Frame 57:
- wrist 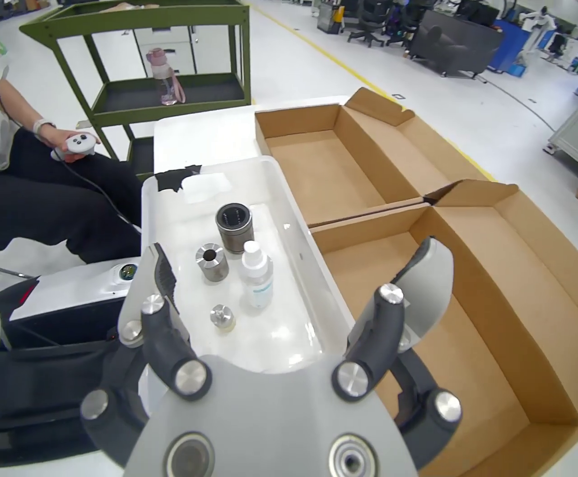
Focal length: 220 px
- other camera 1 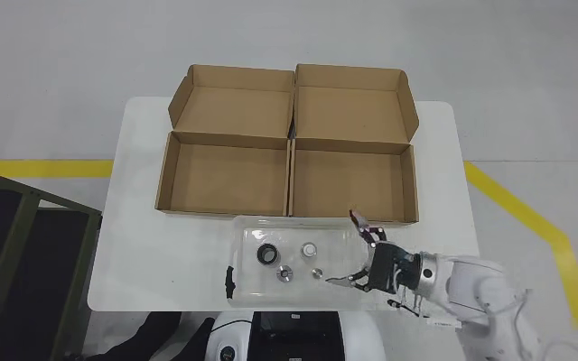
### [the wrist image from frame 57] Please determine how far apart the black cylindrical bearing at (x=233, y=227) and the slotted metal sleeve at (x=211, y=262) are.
55 millimeters.

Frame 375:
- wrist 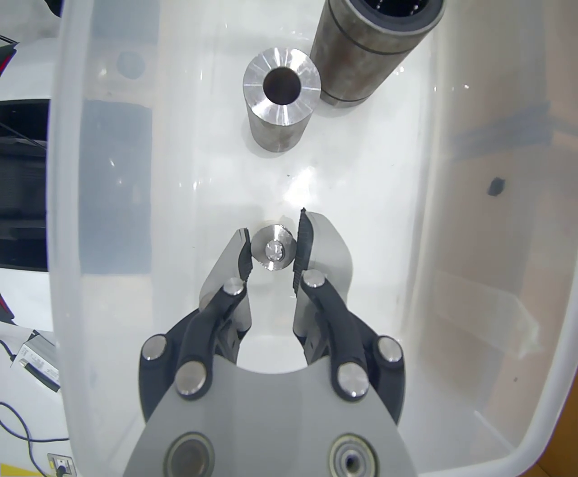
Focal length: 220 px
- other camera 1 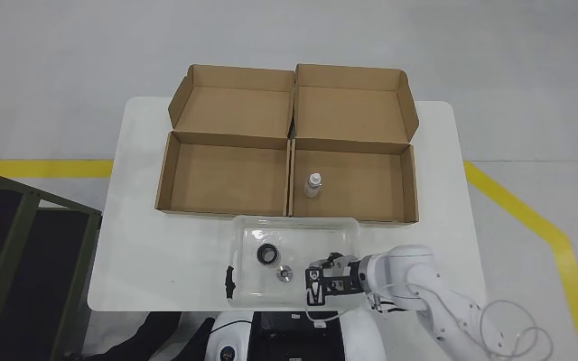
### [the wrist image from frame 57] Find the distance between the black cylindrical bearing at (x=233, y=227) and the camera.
295 millimeters.

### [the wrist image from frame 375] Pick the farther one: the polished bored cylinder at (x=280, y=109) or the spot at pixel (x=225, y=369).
The polished bored cylinder at (x=280, y=109).

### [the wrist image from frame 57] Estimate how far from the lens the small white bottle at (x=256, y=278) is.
226 millimeters.

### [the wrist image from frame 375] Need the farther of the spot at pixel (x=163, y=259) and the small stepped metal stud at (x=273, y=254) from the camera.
The spot at pixel (x=163, y=259).

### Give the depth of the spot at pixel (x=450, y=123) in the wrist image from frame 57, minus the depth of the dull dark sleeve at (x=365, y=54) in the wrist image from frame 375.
1768 millimeters.

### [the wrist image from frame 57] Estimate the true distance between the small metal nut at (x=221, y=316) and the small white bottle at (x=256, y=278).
85 millimeters.

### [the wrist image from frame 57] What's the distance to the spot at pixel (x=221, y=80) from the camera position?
1124 millimeters.

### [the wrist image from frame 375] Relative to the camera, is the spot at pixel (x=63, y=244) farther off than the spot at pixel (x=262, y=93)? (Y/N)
N.

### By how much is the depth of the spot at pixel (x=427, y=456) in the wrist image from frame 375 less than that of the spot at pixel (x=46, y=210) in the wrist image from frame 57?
336 millimeters.

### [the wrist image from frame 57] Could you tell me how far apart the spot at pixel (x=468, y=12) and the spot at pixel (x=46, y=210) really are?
4196 millimeters.

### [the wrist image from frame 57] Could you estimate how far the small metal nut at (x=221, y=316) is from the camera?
267 millimeters.

